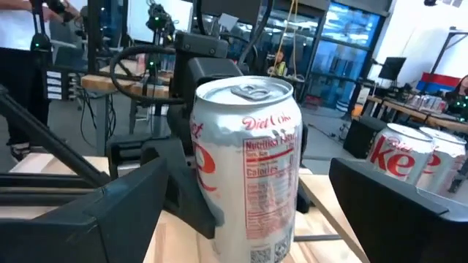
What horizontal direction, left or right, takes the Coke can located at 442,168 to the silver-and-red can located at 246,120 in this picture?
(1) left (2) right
1
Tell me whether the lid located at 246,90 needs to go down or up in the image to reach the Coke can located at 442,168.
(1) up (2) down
2
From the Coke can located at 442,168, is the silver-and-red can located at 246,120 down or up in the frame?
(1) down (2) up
2
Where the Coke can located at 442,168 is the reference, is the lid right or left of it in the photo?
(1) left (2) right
1
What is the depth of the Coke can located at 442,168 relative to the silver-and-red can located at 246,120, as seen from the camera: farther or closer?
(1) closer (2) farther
2
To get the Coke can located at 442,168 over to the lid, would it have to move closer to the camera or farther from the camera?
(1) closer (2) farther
1
